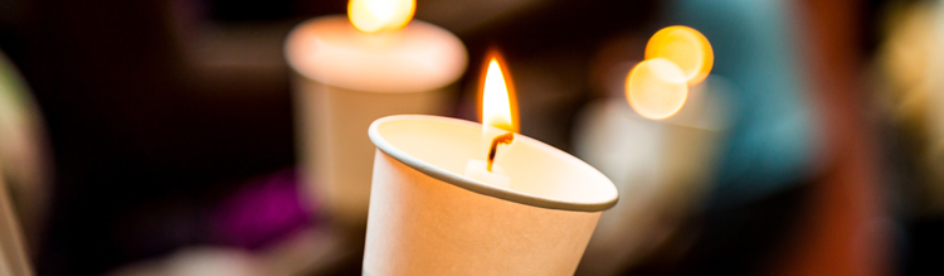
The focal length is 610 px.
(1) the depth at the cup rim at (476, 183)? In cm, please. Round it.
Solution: 17
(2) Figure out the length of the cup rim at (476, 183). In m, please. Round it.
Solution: 0.07
